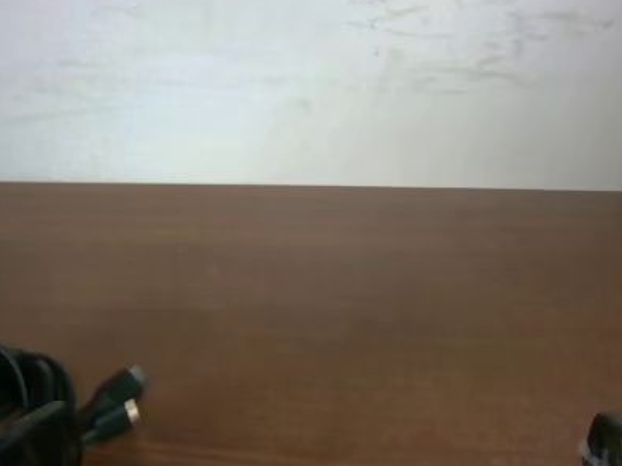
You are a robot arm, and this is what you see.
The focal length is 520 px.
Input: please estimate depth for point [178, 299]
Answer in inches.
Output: 17.2 in
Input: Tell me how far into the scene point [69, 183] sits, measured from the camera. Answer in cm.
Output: 67.3 cm
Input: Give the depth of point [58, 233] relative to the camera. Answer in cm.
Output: 55.3 cm
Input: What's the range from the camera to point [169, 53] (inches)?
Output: 23.0 in
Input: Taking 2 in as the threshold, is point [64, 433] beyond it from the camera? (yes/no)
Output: yes
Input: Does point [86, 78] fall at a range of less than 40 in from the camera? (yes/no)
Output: yes
